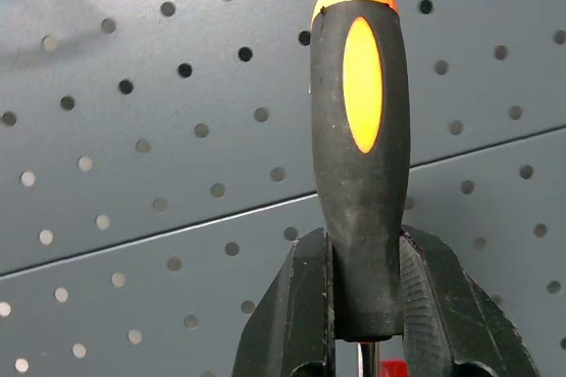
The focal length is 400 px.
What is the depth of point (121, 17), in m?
0.20
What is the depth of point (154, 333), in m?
0.21
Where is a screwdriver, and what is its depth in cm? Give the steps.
Position in the image: (359, 73)
Edge pixels: (323, 214), (402, 211)
Size in the image = sqrt((402 - 323)^2 + (214 - 211)^2) = 79 px
Real size ≈ 1.8 cm
Depth = focal length * real size / size in the image = 400 * 1.8 / 79 = 9.1 cm
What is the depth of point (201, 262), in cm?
20.7
